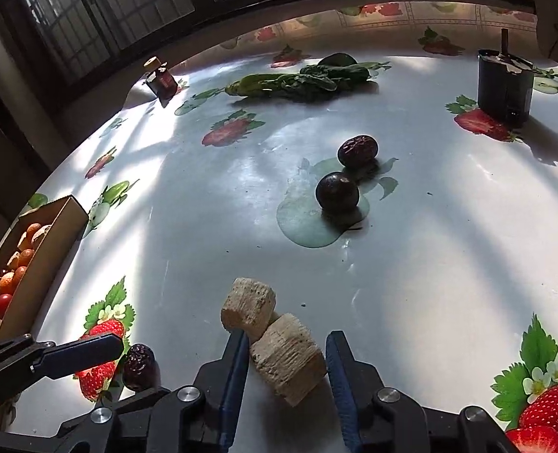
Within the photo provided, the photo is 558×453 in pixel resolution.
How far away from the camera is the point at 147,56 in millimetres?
1206

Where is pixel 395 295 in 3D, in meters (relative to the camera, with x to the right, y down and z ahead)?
(0.057, 0.033, 0.133)

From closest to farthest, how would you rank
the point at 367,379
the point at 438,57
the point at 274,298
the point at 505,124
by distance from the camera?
the point at 367,379, the point at 274,298, the point at 505,124, the point at 438,57

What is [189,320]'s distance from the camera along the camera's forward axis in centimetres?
16.0

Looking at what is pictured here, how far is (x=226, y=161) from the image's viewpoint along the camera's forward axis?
0.882 ft

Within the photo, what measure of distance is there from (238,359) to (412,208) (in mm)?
134

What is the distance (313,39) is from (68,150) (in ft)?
6.323

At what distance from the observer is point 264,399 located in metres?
0.117

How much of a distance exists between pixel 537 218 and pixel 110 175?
46.2 cm

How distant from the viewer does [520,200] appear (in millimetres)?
145

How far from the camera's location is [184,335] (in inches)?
6.03

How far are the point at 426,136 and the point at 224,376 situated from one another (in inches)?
8.92

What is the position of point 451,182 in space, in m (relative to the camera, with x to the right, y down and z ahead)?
(0.114, -0.032, 0.172)

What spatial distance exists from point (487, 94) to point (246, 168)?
0.239 metres

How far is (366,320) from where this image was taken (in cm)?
13.0

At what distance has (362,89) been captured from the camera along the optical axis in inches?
12.03

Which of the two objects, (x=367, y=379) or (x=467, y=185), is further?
(x=467, y=185)

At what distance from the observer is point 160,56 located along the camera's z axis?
3.929 feet

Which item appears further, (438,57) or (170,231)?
(438,57)

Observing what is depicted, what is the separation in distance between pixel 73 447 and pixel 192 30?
4.729 ft

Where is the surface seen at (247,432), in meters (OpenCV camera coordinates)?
(-0.015, 0.091, 0.108)

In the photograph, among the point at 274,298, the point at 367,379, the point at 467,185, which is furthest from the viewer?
the point at 467,185
